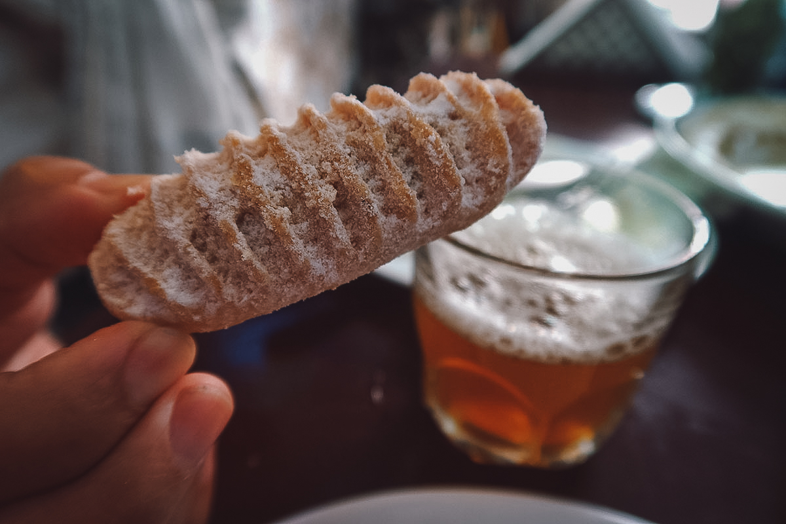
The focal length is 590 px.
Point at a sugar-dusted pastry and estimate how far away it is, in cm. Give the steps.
Position in the image: (316, 201)
Endpoints: (95, 286), (539, 110)
Span in pixels = sqrt((539 - 95)^2 + (286 - 110)^2) = 478 px
Real span: about 7.6 cm
Distance = focal length * real span / span in pixels = 590 * 7.6 / 478 = 9.4 cm
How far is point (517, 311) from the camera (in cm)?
13.1
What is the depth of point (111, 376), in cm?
9.0
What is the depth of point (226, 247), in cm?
9.2
